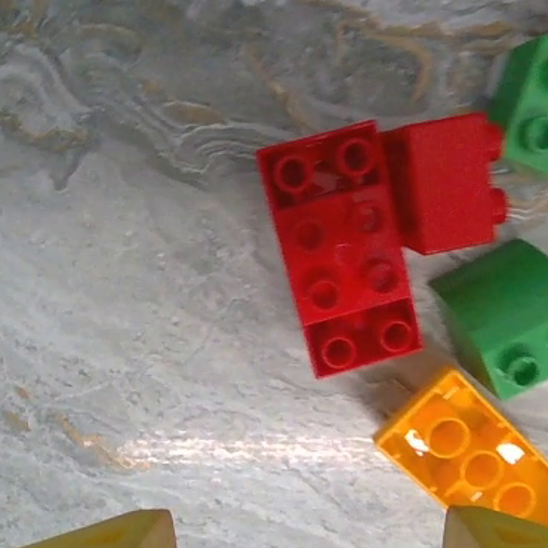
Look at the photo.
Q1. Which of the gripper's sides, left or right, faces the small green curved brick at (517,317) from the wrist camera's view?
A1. right

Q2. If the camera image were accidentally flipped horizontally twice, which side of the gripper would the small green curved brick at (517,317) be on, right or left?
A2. right

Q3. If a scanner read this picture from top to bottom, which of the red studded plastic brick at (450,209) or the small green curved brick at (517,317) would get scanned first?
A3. the red studded plastic brick

